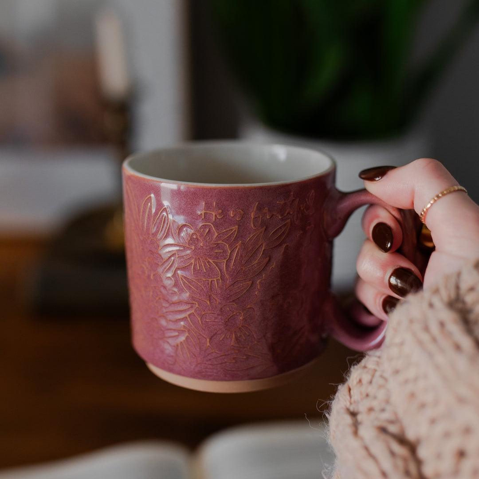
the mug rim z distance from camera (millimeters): 359
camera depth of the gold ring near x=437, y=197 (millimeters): 283
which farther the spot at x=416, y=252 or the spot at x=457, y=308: spot at x=416, y=252
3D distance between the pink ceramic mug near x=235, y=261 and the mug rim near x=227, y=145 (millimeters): 81
